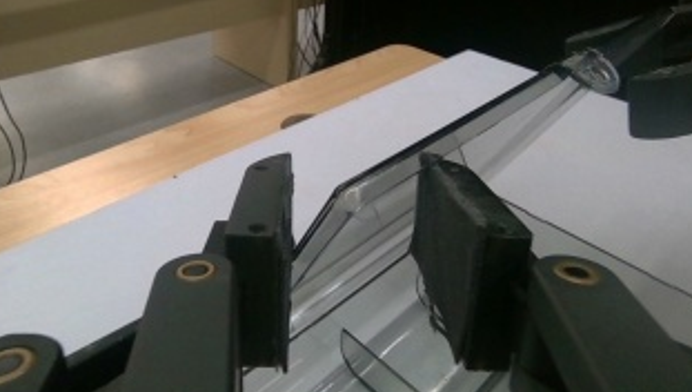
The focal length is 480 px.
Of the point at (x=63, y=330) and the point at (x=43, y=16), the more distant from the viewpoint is the point at (x=43, y=16).
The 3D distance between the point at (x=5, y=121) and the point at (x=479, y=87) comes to 6 feet.
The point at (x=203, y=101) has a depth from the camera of 6 feet.
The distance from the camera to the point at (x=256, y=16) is 5 feet.
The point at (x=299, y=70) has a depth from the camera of 6 feet.
